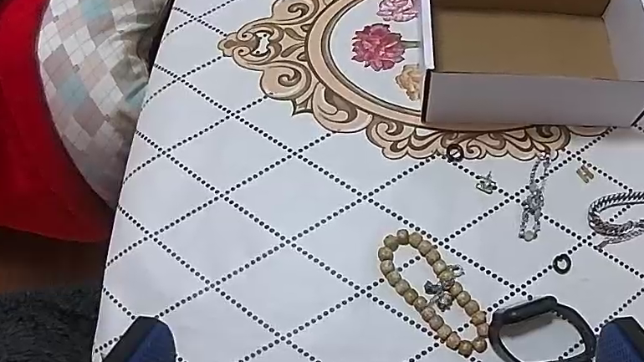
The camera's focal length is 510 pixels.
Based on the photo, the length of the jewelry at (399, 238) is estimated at 10.0 centimeters.
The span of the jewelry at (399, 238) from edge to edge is 3.9 centimeters.
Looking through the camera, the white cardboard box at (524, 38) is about 41.1 centimeters away.
